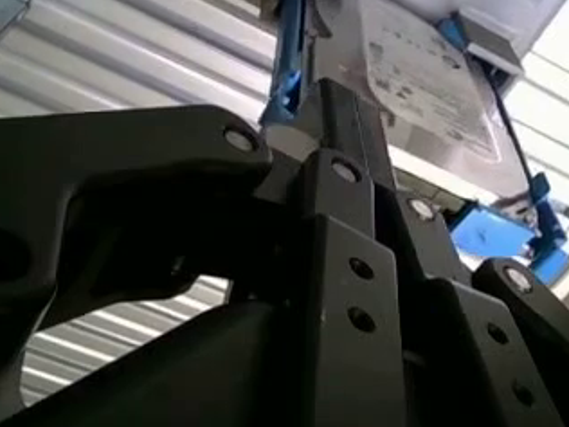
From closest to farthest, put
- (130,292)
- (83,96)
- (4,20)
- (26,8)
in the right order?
(130,292)
(4,20)
(26,8)
(83,96)

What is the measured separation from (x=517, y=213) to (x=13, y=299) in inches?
8.26

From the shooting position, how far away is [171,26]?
0.369 m

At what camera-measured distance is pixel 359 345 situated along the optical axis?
0.079 meters

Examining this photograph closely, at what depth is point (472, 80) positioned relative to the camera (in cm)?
31.8

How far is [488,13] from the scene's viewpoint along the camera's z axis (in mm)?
350

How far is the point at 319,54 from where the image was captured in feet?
0.851

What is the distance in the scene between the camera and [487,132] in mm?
284

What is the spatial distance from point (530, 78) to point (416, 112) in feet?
0.488

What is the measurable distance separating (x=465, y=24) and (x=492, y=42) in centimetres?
1.6

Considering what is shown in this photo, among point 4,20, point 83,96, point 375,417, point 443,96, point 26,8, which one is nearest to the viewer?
point 375,417

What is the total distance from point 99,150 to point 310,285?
0.033 meters

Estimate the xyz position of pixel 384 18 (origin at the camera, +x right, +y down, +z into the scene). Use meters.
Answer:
(0.046, -0.090, 0.319)

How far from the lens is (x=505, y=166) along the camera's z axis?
0.874 feet

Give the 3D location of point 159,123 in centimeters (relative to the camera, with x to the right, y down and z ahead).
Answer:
(-1.8, -1.3, 10.5)

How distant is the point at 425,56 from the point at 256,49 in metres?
0.104

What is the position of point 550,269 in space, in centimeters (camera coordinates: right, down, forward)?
(9.3, 1.9, 24.9)

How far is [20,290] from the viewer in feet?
0.228

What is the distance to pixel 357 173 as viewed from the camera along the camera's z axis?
122 mm

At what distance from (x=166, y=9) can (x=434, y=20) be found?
13.9 cm

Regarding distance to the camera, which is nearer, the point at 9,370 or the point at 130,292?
the point at 9,370

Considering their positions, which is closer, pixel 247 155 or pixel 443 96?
pixel 247 155

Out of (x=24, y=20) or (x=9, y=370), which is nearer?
(x=9, y=370)
